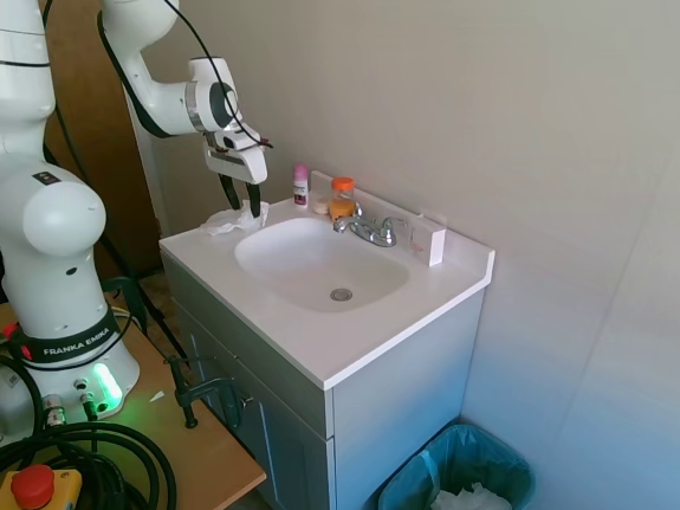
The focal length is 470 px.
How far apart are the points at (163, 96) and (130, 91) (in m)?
0.057
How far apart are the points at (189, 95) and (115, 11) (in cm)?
20.0
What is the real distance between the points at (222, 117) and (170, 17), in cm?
20.8
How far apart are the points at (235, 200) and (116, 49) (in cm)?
44.2
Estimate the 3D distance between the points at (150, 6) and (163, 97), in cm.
21.7
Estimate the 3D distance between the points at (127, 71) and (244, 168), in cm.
28.3
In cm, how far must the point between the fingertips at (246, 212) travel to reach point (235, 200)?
4.5
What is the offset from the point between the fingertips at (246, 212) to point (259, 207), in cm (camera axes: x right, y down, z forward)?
4.1, -0.5, -3.8
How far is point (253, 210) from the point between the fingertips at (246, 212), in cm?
5.7
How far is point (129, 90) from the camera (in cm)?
84.4
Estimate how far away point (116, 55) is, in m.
0.775
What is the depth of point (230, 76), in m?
0.973
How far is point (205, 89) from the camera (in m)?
0.882
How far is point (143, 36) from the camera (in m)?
0.727
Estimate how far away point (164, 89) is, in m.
0.890
